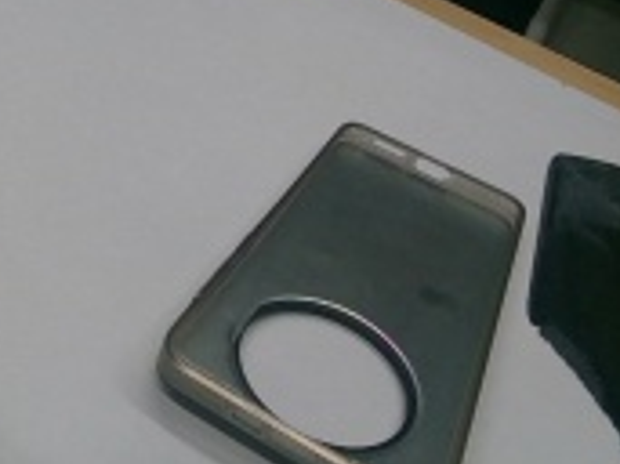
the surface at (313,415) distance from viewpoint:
0.220 meters
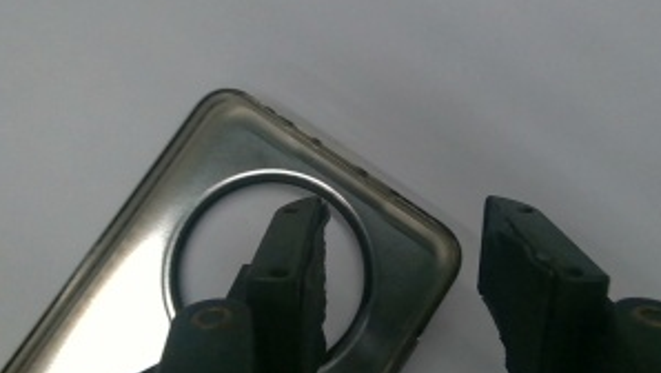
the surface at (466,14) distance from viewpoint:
0.146 meters
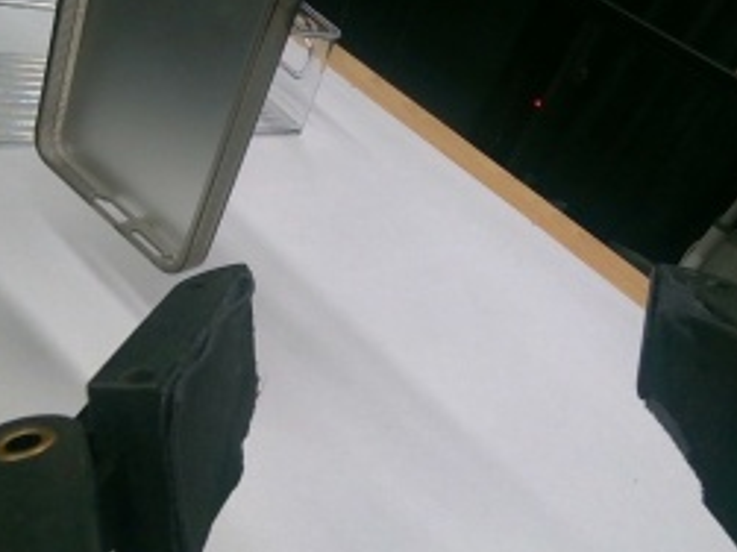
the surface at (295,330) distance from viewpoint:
0.288 meters
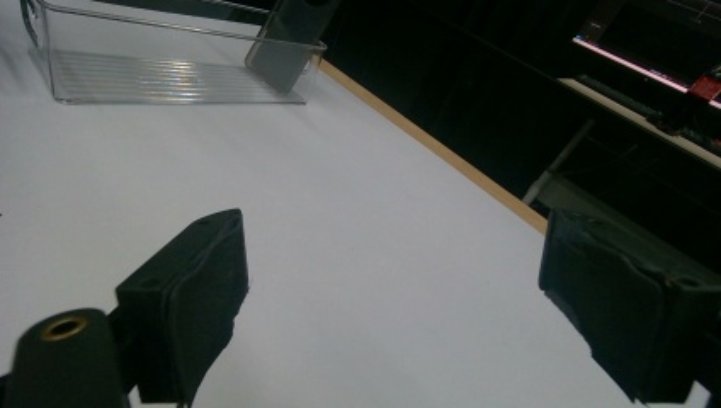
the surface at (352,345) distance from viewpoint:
0.217 meters
